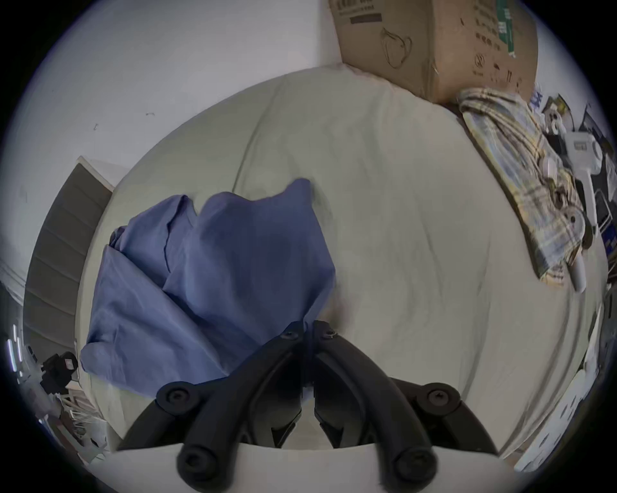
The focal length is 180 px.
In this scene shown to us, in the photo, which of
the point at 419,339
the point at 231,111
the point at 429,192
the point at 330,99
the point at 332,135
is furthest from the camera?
the point at 231,111

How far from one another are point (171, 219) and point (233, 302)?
0.195 m

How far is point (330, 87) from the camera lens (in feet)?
1.120

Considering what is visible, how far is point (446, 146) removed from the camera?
7.26 inches

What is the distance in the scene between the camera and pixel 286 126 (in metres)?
0.275

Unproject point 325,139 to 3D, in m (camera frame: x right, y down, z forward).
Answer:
(0.024, -0.153, 0.232)

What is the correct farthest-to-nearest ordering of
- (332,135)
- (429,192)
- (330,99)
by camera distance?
(330,99) > (332,135) > (429,192)

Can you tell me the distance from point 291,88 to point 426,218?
52.1 centimetres

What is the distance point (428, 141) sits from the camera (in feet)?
0.636

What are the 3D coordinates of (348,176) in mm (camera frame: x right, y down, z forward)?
(44, -79, 192)

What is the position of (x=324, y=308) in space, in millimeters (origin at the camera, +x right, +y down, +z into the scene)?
(13, 49, 139)

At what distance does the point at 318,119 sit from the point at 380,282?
0.916 feet

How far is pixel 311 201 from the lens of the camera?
187 mm

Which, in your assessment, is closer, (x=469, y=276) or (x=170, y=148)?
(x=469, y=276)

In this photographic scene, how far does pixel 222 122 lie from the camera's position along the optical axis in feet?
1.274

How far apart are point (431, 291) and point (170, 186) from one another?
1.505ft

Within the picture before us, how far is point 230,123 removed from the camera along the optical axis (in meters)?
0.361

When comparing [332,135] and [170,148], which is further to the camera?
[170,148]

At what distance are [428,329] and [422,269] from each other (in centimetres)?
5.0

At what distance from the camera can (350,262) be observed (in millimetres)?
151

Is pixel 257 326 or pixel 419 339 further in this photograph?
pixel 257 326

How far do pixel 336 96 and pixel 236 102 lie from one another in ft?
1.268

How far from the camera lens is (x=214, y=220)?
169mm
